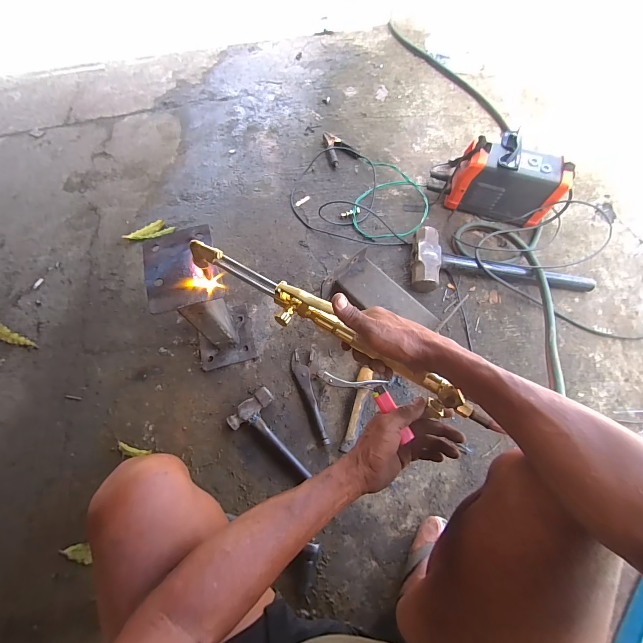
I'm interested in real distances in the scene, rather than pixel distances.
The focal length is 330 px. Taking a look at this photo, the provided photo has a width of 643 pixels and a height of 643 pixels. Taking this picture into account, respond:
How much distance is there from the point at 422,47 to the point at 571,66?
473 millimetres

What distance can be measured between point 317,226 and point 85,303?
2.036 ft

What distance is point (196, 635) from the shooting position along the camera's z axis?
27.4 cm

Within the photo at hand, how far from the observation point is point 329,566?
1.928 ft

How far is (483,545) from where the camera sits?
0.336m

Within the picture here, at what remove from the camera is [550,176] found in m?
0.754

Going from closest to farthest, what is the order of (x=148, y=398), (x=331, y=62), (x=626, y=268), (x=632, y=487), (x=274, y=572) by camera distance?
(x=632, y=487) → (x=274, y=572) → (x=148, y=398) → (x=626, y=268) → (x=331, y=62)

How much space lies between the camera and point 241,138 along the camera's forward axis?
1.022 meters

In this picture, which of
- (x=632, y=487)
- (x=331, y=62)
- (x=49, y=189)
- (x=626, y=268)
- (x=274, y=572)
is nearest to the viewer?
(x=632, y=487)

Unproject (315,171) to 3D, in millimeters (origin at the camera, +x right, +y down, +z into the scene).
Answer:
(-20, -444, 966)

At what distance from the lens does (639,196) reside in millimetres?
932

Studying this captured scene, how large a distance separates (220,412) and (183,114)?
97.8cm

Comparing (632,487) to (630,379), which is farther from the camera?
(630,379)

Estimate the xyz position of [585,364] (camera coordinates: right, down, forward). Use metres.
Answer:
(0.575, 0.093, 0.737)

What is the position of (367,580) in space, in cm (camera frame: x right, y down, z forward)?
(8.0, 45.0, 57.9)

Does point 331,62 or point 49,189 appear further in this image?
point 331,62

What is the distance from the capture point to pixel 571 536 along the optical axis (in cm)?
28.5

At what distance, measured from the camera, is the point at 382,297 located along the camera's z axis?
704 millimetres

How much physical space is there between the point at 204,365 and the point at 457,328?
1.935ft

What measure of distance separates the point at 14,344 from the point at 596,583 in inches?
41.87

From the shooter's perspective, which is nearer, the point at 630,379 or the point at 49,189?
the point at 630,379

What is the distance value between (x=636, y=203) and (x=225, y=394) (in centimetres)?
122.4

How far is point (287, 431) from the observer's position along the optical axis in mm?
684
